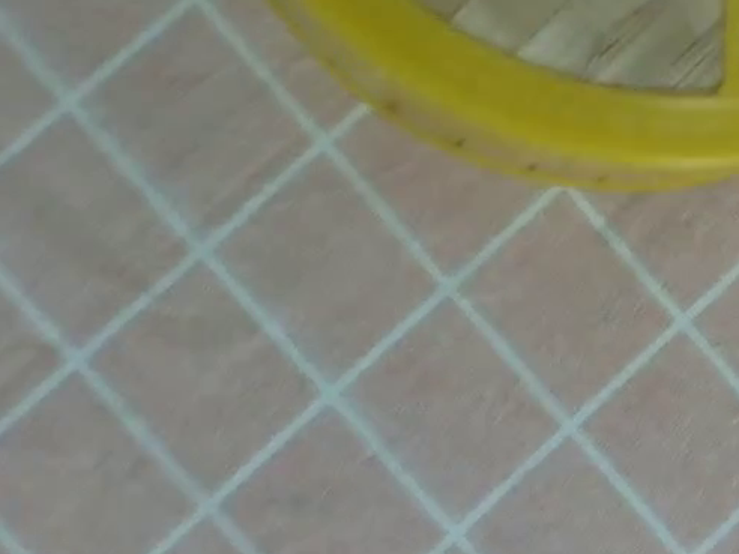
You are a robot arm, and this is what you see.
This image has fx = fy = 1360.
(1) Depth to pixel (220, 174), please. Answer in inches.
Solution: Depth: 14 inches.
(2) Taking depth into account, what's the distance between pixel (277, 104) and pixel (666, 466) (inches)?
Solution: 5 inches or so.
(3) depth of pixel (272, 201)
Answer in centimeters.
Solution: Pixel (272, 201) sits about 35 centimeters away.
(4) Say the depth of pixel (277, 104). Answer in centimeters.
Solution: Roughly 35 centimeters.
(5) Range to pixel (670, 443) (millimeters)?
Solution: Around 354 millimeters.
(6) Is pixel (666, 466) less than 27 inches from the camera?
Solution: Yes.
